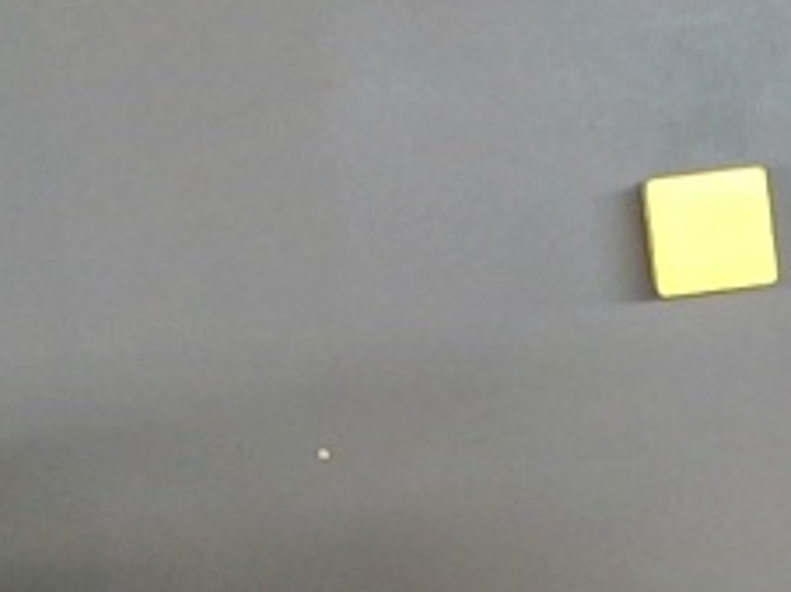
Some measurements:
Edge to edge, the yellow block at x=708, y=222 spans 5.3 cm.
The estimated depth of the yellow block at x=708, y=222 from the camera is 57.2 cm.
